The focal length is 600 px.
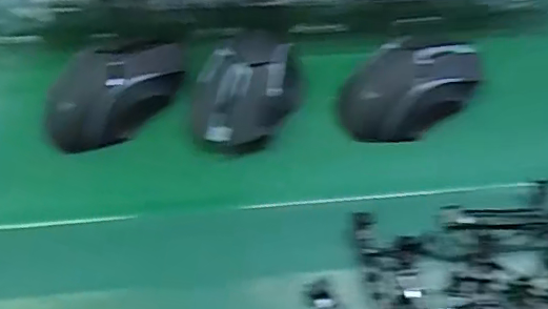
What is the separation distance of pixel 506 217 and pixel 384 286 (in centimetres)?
9.4

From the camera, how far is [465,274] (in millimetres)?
362

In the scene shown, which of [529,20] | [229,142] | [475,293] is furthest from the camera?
[529,20]

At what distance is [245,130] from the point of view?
1.363 feet

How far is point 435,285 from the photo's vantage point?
1.176ft

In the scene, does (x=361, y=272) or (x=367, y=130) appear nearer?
(x=361, y=272)

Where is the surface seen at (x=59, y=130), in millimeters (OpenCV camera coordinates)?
(-153, -17, 424)

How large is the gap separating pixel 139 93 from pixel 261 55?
0.304 feet

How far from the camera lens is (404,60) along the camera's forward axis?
0.426 m

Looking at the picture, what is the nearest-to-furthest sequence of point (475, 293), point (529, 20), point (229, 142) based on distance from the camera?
point (475, 293) → point (229, 142) → point (529, 20)

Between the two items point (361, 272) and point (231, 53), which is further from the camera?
point (231, 53)

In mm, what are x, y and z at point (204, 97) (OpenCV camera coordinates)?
(-50, -41, 426)

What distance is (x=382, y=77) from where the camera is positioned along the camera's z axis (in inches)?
16.75

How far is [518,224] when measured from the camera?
0.377 m

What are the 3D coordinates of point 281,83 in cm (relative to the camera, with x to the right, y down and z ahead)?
(0.5, -5.0, 42.4)

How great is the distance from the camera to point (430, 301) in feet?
1.163

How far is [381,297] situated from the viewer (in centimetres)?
35.7

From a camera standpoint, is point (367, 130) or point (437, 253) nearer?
point (437, 253)

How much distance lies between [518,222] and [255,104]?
189 mm

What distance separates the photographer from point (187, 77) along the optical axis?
45.4 cm

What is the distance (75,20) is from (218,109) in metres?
0.170

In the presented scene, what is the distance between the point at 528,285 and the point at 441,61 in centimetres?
16.2

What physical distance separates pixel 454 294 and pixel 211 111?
7.86 inches
